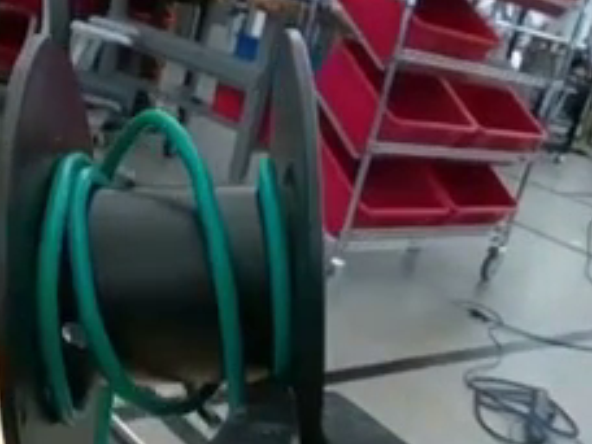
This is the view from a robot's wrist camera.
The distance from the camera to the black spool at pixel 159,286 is 0.117 m.
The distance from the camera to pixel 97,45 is 3.609 m.
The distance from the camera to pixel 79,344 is 0.116 m.
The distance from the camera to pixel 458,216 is 3.567 m.
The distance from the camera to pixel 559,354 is 3.225 m.
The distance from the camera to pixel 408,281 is 3.621 m.
